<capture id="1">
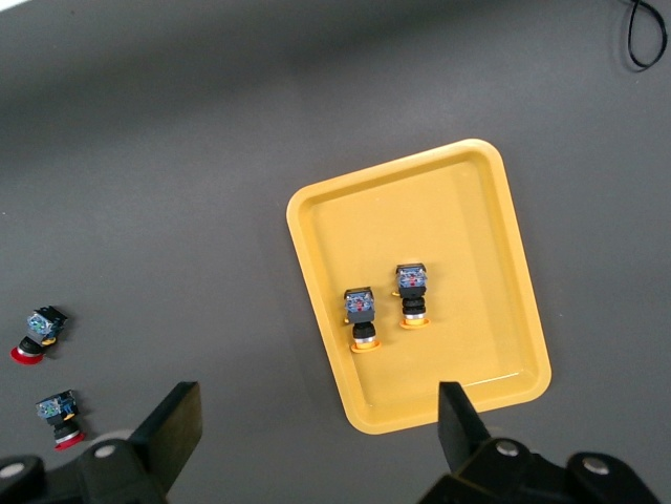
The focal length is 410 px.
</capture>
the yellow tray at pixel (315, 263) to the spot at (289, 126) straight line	17.5 cm
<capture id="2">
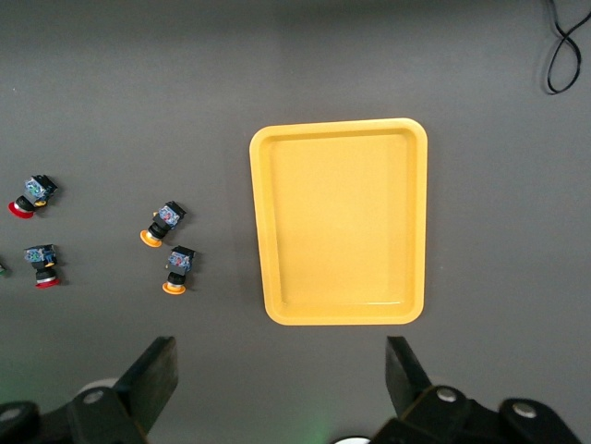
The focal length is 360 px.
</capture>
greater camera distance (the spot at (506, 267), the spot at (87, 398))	The spot at (506, 267)
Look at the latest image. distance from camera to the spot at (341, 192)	57.8 cm
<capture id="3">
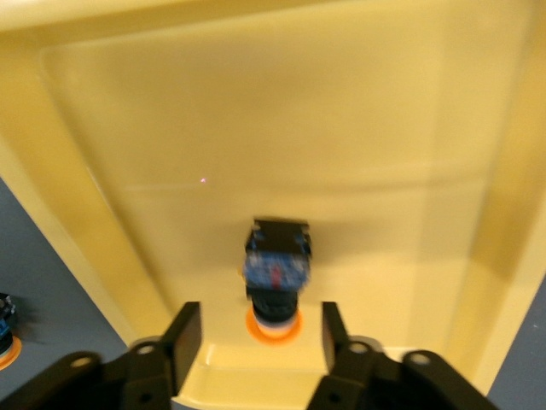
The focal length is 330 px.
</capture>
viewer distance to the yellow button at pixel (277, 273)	17.8 cm
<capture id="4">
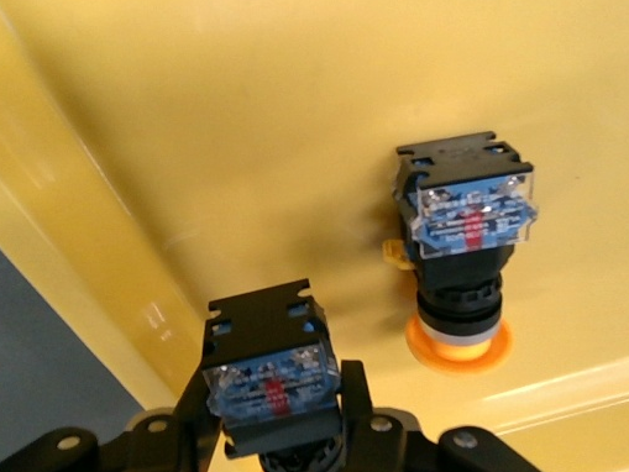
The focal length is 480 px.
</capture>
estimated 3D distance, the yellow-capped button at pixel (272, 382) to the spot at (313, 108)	8.0 cm
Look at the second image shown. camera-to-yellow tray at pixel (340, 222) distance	59.2 cm
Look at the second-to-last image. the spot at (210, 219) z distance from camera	20.2 cm
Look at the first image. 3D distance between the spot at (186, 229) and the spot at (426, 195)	32.0 cm
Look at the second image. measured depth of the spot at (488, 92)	51.9 cm
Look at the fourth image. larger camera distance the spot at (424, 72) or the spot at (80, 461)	The spot at (424, 72)
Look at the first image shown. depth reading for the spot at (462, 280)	52.1 cm
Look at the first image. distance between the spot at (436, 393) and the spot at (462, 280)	15.8 cm
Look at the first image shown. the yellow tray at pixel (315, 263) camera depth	50.9 cm
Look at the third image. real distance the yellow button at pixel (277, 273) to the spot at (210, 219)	5.5 cm
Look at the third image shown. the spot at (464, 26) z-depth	12.8 cm
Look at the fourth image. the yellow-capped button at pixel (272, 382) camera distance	12.4 cm
